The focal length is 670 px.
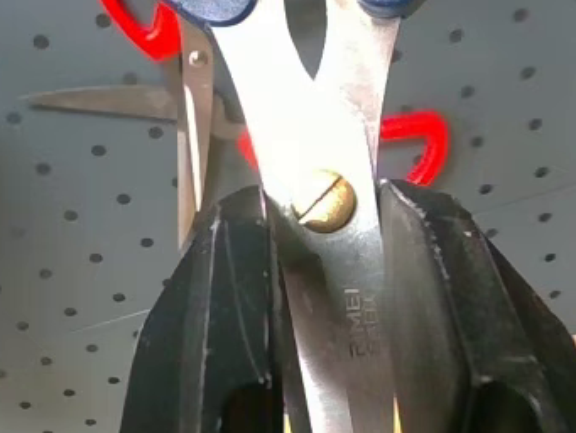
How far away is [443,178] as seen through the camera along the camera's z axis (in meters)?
0.283

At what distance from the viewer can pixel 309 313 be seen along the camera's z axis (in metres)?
0.104

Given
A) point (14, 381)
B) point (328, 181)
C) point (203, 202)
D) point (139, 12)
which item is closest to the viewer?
point (328, 181)

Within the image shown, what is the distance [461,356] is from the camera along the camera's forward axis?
0.069 metres

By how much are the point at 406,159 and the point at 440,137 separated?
0.058 ft

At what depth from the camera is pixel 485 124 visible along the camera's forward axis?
0.269 metres

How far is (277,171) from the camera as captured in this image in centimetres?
9.9

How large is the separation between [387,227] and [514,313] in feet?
0.089

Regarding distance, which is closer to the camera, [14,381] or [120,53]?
[120,53]

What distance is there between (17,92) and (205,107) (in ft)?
0.238

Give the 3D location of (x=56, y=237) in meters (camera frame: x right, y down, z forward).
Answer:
(-0.102, 0.009, 0.293)

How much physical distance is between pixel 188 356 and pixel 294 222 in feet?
0.118

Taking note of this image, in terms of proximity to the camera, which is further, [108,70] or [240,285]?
[108,70]

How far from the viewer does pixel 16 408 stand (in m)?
0.363

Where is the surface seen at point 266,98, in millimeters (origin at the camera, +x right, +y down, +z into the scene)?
(-3, -17, 98)

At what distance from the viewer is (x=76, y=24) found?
9.13 inches

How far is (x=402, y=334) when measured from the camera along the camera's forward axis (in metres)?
0.093

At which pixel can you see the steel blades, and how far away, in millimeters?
[355, 93], 97 millimeters
